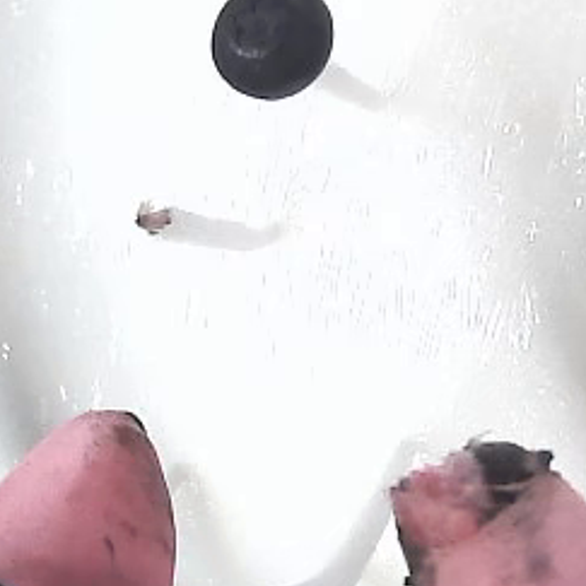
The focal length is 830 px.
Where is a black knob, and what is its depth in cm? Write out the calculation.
Position in the image: (273, 25)
Edges: (213, 39), (331, 39)
Size in the image = 331 − 213 = 118 px
True size ≈ 2.2 cm
Depth = focal length × true size / size in the image = 830 × 2.2 / 118 = 15.5 cm
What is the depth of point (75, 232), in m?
0.16
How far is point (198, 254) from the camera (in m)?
0.16
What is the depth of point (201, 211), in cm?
15.6
